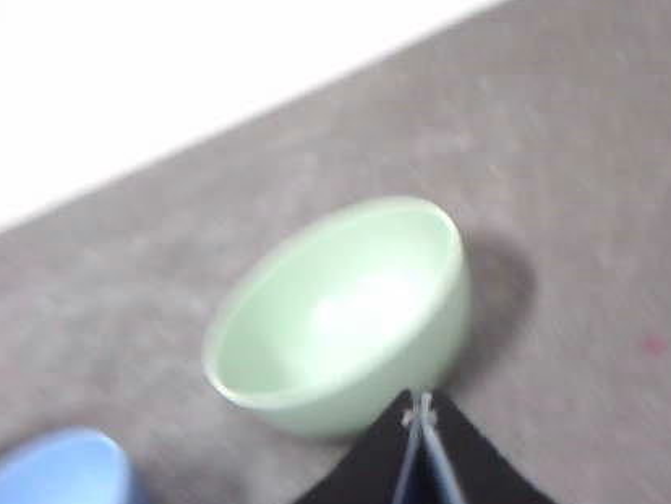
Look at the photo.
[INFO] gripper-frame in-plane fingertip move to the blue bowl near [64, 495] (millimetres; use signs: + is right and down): (-179, 169)
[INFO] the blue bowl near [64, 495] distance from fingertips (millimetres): 310
